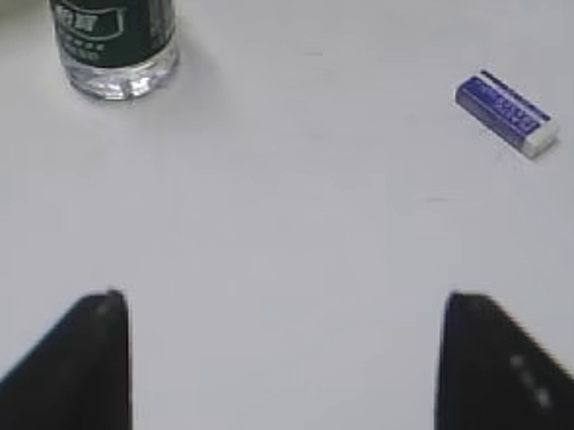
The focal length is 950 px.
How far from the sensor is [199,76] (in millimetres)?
482

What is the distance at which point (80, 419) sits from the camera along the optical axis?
0.096 m

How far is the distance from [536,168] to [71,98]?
0.749 feet

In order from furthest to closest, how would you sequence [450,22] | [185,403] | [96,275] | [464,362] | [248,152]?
[450,22] → [248,152] → [96,275] → [185,403] → [464,362]

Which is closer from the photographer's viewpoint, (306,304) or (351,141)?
(306,304)

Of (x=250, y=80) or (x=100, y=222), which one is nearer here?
(x=100, y=222)

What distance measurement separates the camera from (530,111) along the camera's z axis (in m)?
0.459

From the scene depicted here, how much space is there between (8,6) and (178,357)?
0.755 feet

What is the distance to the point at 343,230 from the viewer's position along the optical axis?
0.432m

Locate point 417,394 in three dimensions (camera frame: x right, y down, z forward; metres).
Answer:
(0.051, 0.069, 0.389)

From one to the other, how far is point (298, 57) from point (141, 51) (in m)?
0.089

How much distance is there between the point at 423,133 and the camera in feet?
1.531

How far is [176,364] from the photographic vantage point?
392 millimetres

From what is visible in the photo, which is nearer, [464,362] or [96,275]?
[464,362]

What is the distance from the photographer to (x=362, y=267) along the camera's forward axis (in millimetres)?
421

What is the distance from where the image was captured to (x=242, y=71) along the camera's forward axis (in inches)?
19.13

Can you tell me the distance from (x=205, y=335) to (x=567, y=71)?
0.236 metres

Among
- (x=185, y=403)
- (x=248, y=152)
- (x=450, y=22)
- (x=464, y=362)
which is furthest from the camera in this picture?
(x=450, y=22)

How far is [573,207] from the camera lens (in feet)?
1.457

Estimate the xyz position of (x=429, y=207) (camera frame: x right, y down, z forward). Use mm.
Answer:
(65, -4, 441)

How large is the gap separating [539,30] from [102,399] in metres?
0.450

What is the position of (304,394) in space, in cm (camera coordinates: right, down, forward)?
(0.7, 6.9, 38.7)

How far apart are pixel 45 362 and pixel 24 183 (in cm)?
35.6
